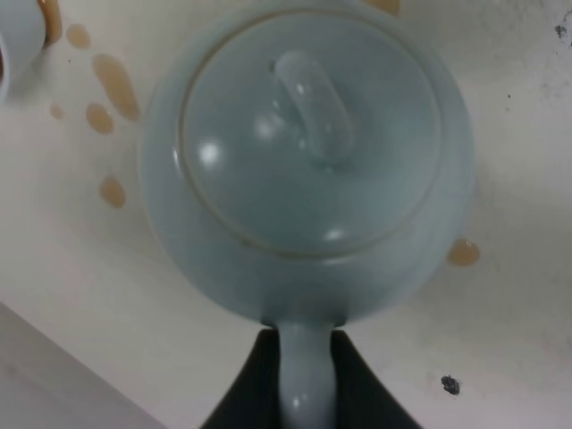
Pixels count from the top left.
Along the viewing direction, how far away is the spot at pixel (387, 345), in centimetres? Roughly 25.9 cm.
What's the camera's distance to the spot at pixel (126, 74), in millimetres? Estimated at 228 mm.
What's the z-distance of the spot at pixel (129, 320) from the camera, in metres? The spot at pixel (129, 320) sits about 0.323 m away.
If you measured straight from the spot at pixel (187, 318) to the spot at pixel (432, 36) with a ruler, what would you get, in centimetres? I get 20.0 cm.
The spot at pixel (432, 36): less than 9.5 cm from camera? Nope.
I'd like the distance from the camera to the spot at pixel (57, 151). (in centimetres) Approximately 26.7 cm.
